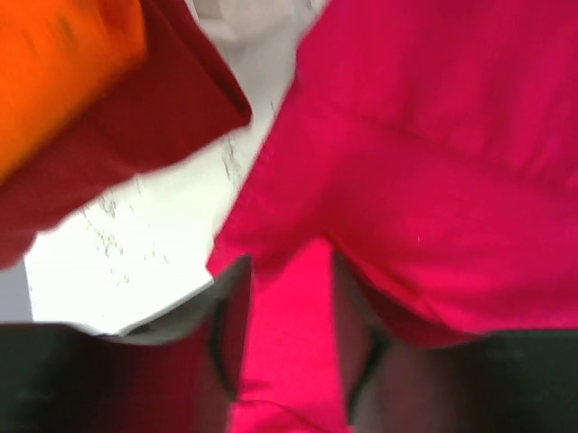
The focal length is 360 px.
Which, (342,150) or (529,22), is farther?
(342,150)

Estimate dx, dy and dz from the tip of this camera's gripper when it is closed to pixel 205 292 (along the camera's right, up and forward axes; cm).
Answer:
(-2.3, -0.2, -5.0)

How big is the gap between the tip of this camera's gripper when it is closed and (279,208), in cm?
6.5

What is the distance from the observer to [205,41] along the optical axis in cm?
13.1

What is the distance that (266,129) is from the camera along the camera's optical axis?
19.6 cm

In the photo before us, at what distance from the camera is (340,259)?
13.2 centimetres

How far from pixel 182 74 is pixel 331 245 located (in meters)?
0.121

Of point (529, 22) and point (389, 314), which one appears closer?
point (389, 314)

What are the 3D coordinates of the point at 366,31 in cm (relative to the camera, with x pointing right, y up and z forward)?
(3.3, 8.5, 15.9)

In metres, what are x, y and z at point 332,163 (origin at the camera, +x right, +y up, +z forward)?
(0.020, 0.029, 0.188)

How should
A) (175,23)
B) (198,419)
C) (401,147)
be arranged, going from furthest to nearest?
(401,147) > (175,23) > (198,419)

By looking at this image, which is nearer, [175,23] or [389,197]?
[175,23]

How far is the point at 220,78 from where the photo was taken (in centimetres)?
13.7

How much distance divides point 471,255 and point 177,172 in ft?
0.594

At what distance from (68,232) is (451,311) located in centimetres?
30.0

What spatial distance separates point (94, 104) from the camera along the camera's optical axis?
0.112 metres

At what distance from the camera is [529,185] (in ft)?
0.509

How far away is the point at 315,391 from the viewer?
24.3cm

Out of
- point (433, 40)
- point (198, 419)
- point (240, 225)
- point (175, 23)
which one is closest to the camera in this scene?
point (198, 419)

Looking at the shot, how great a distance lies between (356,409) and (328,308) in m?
0.136

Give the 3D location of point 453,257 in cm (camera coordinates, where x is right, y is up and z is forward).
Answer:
(8.1, -2.0, 17.9)

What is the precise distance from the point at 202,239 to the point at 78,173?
0.112 m

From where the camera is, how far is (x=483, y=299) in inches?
7.02

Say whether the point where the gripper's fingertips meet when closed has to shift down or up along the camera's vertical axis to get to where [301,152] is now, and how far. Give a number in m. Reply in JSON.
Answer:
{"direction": "up", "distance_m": 0.054}

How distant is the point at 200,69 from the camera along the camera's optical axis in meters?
0.128

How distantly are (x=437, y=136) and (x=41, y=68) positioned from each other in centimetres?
15.0

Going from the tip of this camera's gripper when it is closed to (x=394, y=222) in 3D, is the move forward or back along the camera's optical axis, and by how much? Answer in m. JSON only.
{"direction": "forward", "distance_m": 0.036}
